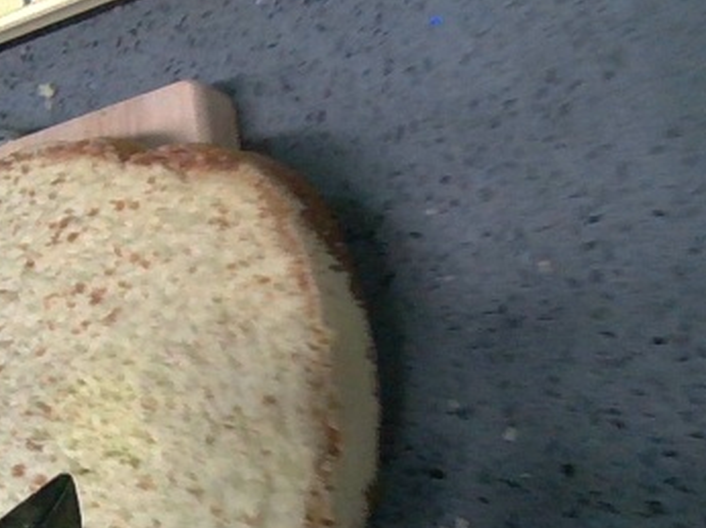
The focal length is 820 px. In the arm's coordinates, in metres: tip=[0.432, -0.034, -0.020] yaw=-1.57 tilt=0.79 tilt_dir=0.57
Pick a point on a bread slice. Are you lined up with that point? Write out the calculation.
Bread slice: at (121, 317)
Spot straight below the gripper: (519, 472)
Gap right in the image ≈ -0.067 m
Gap up in the image ≈ 0.027 m
Image right, in the arm's axes = (cos(yaw), sin(yaw)) = (cos(-1.57), sin(-1.57)) = (0.001, -1.000)
Image up, in the arm's axes = (-sin(yaw), cos(yaw)) = (1.000, 0.001)
Move = gap right × image right + gap up × image up = -0.067 × (0.001, -1.000) + 0.027 × (1.000, 0.001) = (0.027, 0.067) m
Goal = tip + move = (0.432, -0.034) + (0.027, 0.067) = (0.459, 0.033) m
Distance to move = √(0.027² + 0.067²) = 0.072 m
Lined up (within 0.02 m)? 0.072 ≥ 0.02, so no
